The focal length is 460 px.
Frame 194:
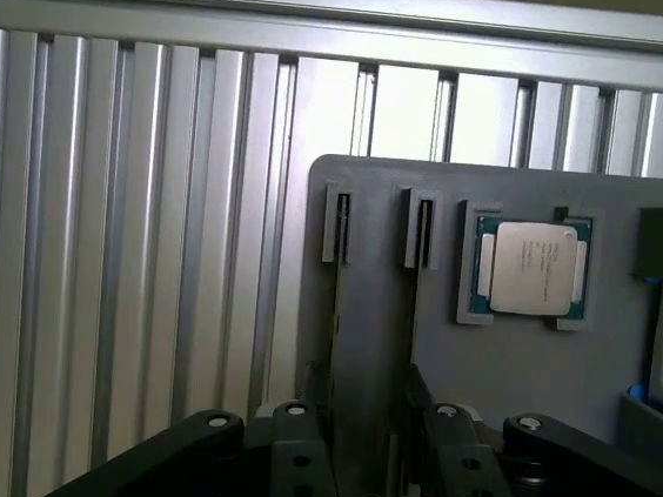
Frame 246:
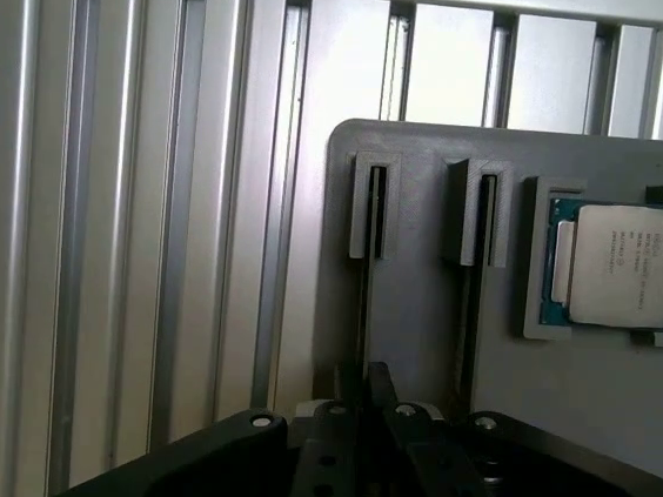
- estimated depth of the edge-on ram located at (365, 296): 161 mm
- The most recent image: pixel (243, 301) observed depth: 180 mm
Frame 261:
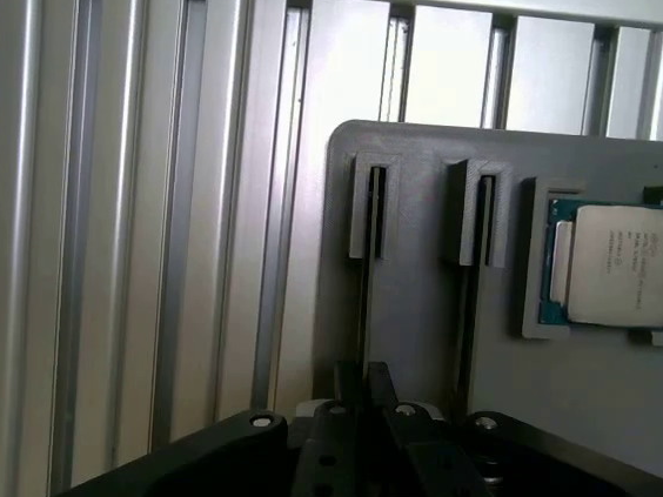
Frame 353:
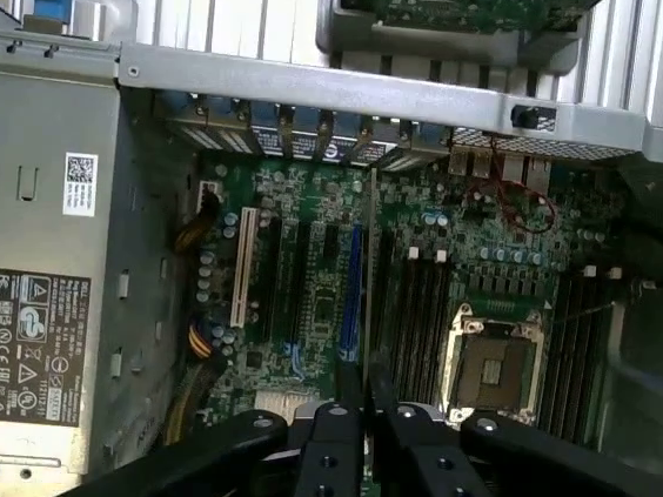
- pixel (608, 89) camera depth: 376 mm
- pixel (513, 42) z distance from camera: 358 mm
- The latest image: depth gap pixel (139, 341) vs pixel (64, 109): 68 mm
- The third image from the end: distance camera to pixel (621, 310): 161 mm
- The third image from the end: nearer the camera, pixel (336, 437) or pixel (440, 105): pixel (336, 437)
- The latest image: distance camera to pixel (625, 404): 354 mm
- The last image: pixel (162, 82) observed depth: 185 mm
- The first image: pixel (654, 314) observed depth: 228 mm
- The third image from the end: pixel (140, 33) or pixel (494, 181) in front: pixel (494, 181)
